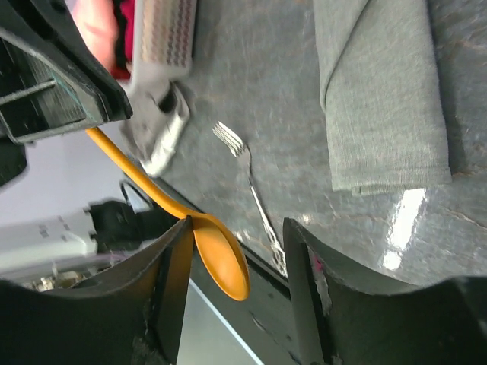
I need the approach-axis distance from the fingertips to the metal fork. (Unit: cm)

24.0

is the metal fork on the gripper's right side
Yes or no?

No.

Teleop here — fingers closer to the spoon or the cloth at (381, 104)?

spoon

